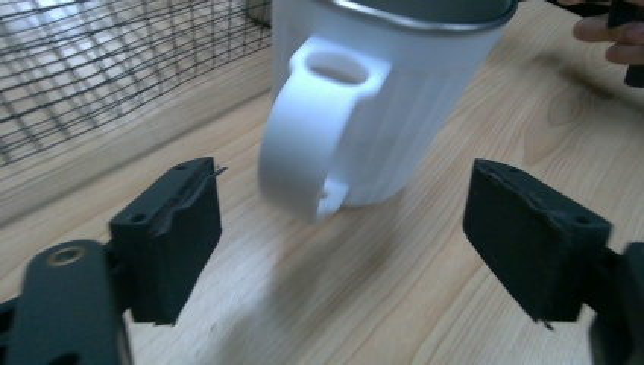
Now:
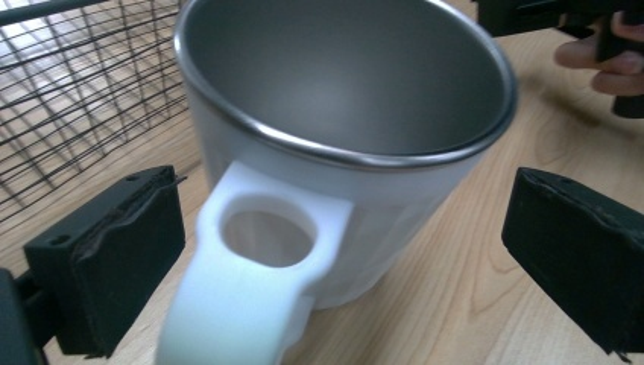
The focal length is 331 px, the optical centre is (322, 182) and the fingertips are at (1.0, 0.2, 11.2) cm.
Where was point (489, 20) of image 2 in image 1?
out of view
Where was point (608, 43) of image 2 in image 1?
[618, 9]
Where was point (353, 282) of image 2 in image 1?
[379, 172]
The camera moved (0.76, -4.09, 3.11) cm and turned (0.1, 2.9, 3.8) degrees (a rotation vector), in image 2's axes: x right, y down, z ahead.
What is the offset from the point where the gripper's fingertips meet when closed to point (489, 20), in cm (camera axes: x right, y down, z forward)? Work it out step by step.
Same point in image 1: out of view, so can't triangulate
Depth ≈ 17.6 cm
Right of the camera = (x − centre x) × depth ÷ focal length = (489 − 322) × 17.6 ÷ 331 = 8.9 cm
Down from the camera = (y − centre y) × depth ÷ focal length = (20 − 182) × 17.6 ÷ 331 = -8.6 cm
Offset = (right, down, depth) − fingertips = (8.9, -8.6, 17.6) − (1.0, 0.2, 11.2) = (7.9, -8.8, 6.4) cm
Would closing now pinch that exact spot? no
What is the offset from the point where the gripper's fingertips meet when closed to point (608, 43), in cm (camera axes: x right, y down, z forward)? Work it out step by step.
Same point in image 1: (618, 9)
Lens distortion: small
With the camera's turn undone = (618, 9) rotated by (-0.1, -2.9, -3.8) degrees = (578, -1)
Disparity in y = -1 − 43 = -44 px
Pixels from centre = -1 − 182 = -183 px
Depth = (focal length × move down − pixels from centre × move ahead) ÷ disparity = (331 × (-4.09) − (-183) × 3.11) ÷ (-44) = (-1353.79 − (-569.13)) ÷ (-44) = -784.66 ÷ (-44) = 17.8 cm
Right of the camera ≈ 15.6 cm
Down from the camera ≈ -7.6 cm
Offset = (right, down, depth) − fingertips = (15.6, -7.6, 17.8) − (1.0, 0.2, 11.2) = (14.6, -7.8, 6.6) cm
Would closing now pinch that exact spot? no
